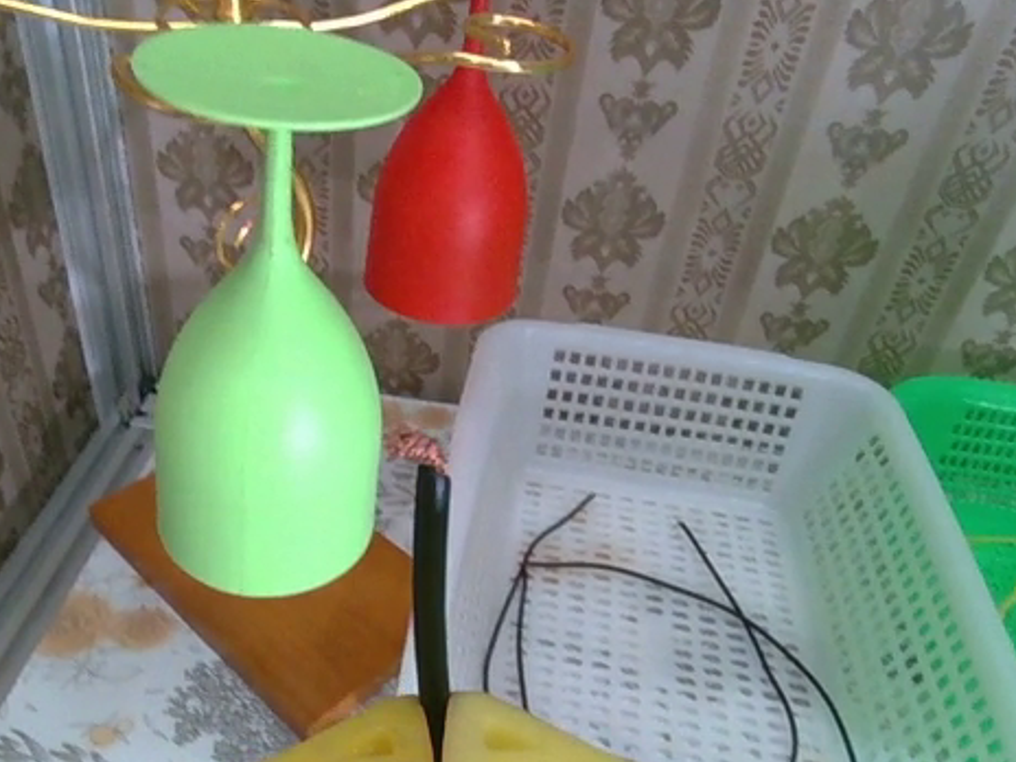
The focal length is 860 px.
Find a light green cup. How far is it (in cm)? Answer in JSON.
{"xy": [270, 390], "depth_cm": 25.8}
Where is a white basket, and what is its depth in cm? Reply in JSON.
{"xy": [791, 463], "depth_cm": 57.0}
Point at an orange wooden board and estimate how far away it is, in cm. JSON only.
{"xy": [318, 649], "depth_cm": 45.7}
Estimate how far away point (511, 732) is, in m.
0.08
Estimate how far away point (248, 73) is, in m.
0.22
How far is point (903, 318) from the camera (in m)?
0.59
